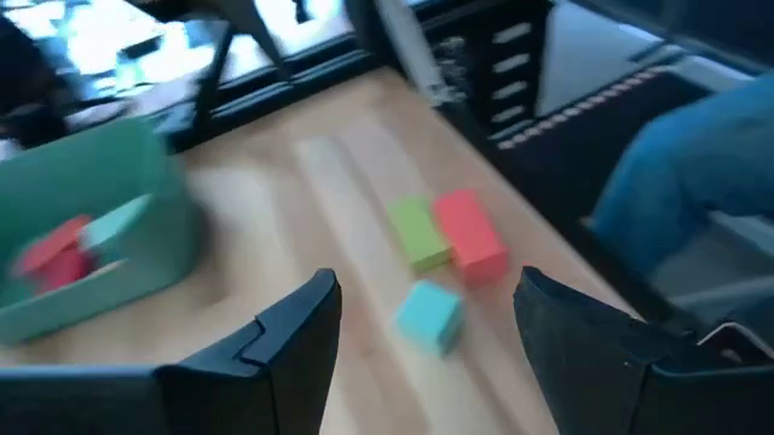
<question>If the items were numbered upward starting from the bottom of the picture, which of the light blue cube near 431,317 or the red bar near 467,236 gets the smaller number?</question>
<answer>the light blue cube</answer>
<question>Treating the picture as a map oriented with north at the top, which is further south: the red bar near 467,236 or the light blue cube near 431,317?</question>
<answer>the light blue cube</answer>
